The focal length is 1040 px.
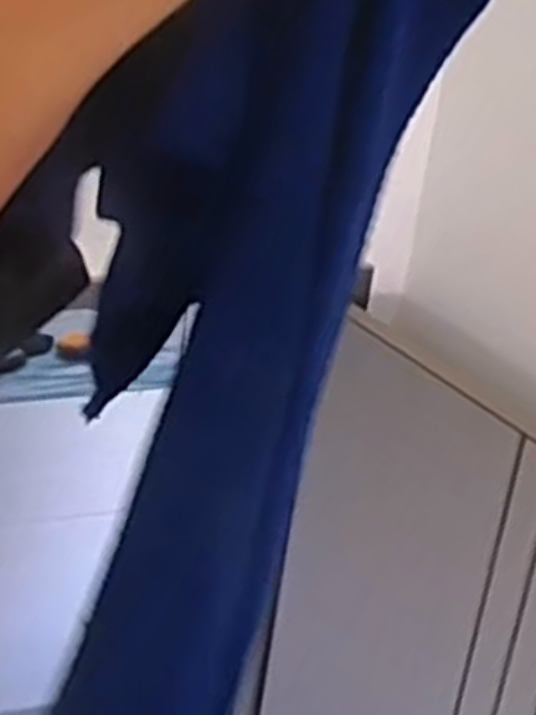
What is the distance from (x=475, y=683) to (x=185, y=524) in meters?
1.373

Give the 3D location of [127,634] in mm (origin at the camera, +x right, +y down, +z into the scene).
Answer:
(-47, 91, 350)

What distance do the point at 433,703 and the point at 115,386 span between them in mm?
1443

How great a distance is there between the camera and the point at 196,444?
349 mm

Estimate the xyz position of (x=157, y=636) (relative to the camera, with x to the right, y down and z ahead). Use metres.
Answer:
(-0.037, 0.092, 0.355)

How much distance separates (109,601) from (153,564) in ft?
0.061

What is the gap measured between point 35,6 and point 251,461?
0.537ft

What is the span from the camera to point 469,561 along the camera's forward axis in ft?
5.212

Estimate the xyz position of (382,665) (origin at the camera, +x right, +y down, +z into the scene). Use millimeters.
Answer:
(180, 494, 1769)

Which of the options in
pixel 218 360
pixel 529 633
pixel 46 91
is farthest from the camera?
pixel 529 633

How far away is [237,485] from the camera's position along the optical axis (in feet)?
1.171

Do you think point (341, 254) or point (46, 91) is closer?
point (46, 91)

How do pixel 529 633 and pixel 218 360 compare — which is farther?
pixel 529 633

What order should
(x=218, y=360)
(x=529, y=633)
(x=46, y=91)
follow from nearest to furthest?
(x=46, y=91) < (x=218, y=360) < (x=529, y=633)

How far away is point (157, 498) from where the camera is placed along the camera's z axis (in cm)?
34.7

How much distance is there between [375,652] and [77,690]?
4.903 feet

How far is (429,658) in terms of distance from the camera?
1.686m

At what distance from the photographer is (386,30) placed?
34.6cm

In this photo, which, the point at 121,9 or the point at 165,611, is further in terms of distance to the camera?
the point at 165,611

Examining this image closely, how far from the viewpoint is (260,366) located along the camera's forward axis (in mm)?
352

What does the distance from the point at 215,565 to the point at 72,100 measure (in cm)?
16.2

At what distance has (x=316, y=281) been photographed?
1.184ft

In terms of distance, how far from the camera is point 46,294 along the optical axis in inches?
13.21
